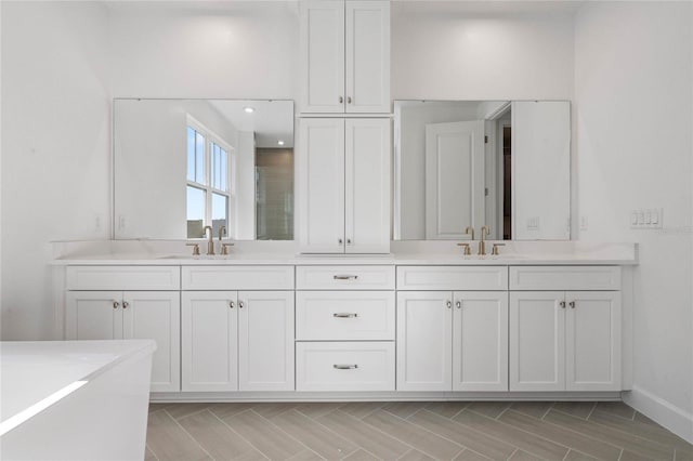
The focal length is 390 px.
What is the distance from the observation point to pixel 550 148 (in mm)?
2773

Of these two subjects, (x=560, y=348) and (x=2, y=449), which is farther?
(x=560, y=348)

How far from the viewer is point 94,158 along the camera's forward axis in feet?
8.49

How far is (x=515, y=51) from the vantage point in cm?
280

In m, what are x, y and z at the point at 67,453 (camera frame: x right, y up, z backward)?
(-0.76, -0.61, -1.06)

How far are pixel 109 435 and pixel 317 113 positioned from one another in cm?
192

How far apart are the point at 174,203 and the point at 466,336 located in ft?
6.98

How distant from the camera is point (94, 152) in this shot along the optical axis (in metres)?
2.59

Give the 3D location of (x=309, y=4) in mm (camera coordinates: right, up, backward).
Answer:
(-232, 1405, -2412)

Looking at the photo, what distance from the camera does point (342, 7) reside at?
7.91 ft

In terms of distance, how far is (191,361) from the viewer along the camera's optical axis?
218cm

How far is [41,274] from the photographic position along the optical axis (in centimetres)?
215

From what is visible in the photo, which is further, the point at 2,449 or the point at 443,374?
the point at 443,374

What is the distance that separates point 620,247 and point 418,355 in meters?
1.33

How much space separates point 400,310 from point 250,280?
34.0 inches

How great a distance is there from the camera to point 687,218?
1863 mm

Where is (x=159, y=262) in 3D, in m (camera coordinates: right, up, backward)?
(-1.05, -0.18, -2.19)

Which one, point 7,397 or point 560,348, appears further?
point 560,348

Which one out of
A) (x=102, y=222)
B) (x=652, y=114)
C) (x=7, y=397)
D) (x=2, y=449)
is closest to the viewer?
(x=2, y=449)

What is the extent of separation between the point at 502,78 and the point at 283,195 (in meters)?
1.80

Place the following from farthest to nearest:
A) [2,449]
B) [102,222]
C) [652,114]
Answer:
[102,222] → [652,114] → [2,449]

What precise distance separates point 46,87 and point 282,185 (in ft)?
4.75

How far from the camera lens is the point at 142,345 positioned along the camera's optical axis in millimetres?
1442
